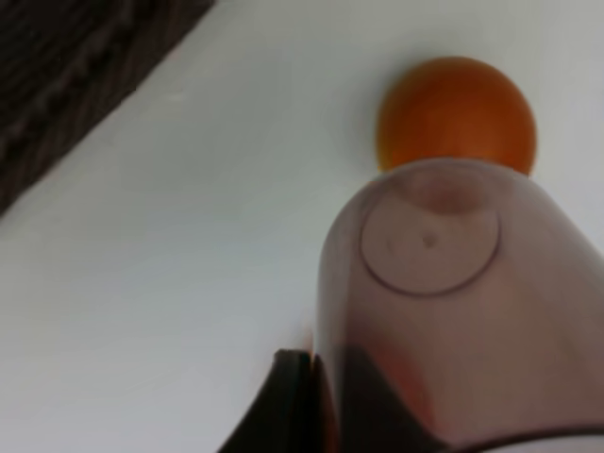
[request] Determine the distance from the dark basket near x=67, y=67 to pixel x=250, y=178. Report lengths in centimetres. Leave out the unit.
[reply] 9.5
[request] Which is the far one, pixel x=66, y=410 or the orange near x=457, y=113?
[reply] pixel x=66, y=410
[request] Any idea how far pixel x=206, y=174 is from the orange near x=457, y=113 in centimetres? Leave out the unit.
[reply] 12.3
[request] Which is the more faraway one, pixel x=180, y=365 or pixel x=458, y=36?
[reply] pixel x=180, y=365
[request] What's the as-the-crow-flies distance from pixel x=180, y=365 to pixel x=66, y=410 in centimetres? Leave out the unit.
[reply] 7.0
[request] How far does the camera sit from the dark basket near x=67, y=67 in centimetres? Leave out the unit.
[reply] 25.7
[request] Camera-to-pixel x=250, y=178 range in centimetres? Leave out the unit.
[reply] 27.8
